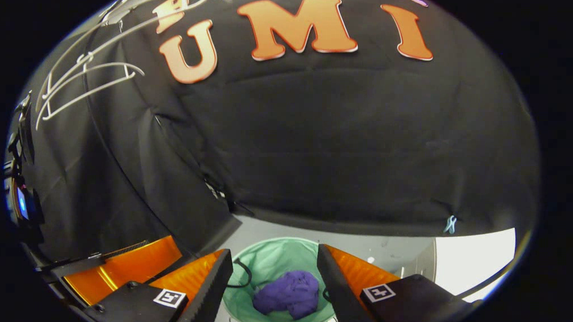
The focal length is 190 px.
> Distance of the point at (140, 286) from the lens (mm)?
Roughly 49 mm.
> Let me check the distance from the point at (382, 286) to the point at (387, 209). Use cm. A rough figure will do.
Roughly 87 cm.
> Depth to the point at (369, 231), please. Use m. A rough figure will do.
Roughly 0.80 m.
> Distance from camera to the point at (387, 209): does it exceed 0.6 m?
Yep.
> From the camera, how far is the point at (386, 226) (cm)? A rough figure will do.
Roughly 79 cm.
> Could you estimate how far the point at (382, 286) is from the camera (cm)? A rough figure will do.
Roughly 6 cm.
